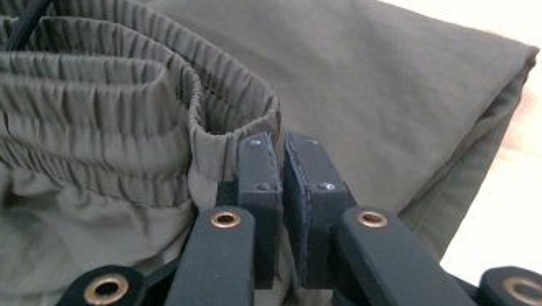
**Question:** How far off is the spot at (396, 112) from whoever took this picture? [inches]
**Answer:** The depth is 6.9 in.

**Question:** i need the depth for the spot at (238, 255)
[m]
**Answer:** About 0.061 m from the camera.

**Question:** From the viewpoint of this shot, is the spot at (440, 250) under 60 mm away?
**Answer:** no

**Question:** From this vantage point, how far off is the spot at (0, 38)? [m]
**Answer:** The depth is 0.178 m.

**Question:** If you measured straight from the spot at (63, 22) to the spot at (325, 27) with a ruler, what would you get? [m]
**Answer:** It comes to 0.144 m.

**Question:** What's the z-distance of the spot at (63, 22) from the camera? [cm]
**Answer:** The depth is 18.1 cm.

